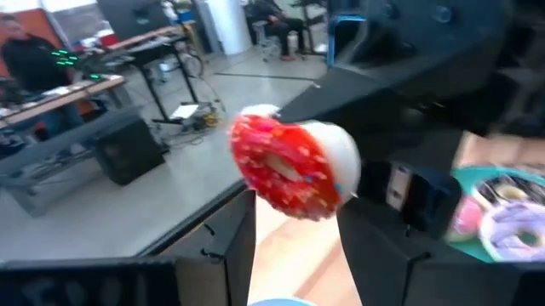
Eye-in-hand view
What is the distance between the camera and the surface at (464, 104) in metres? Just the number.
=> 0.129
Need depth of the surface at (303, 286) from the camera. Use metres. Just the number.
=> 0.367
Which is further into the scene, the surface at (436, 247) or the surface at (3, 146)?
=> surface at (3, 146)
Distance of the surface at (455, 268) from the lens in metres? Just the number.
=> 0.051
